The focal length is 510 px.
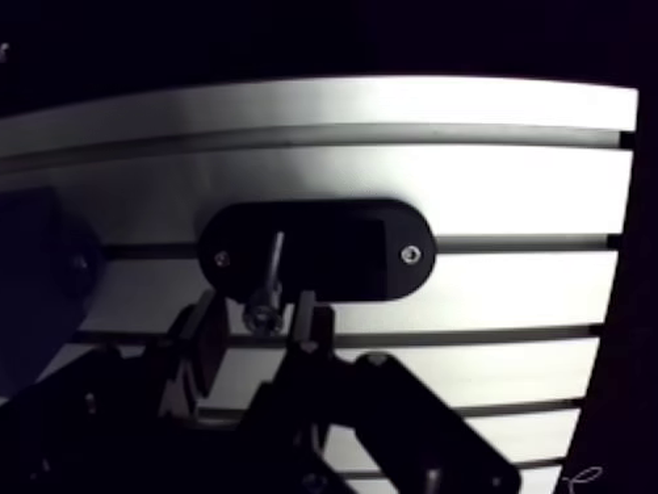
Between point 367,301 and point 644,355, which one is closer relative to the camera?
point 367,301

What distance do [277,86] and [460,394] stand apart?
179mm

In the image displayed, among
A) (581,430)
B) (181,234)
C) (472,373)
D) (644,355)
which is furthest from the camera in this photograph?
(581,430)

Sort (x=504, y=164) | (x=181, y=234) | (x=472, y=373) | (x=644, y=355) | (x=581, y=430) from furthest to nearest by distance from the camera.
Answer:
(x=581, y=430)
(x=644, y=355)
(x=472, y=373)
(x=181, y=234)
(x=504, y=164)

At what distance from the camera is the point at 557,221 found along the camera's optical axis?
212mm

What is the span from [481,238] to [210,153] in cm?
12.6

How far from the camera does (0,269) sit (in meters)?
0.18

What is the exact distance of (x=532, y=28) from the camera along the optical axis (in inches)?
40.60

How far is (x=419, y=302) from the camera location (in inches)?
9.15

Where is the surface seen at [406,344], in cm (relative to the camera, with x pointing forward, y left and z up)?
(24.4, -3.8, -4.8)

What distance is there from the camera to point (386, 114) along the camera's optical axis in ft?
0.66

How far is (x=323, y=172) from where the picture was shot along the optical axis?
0.21 m

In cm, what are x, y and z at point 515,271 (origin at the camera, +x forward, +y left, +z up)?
(22.4, -8.7, -1.1)

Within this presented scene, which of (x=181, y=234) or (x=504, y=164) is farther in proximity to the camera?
(x=181, y=234)

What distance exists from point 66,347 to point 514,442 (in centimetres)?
26.8

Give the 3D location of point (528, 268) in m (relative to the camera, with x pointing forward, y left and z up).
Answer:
(0.222, -0.093, -0.010)

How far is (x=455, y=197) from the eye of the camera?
21.1cm

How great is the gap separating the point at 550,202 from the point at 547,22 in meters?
1.04

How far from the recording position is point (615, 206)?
0.21m

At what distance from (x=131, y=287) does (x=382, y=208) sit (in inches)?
5.15

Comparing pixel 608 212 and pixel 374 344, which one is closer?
pixel 608 212

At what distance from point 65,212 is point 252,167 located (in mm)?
101

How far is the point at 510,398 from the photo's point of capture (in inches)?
9.95
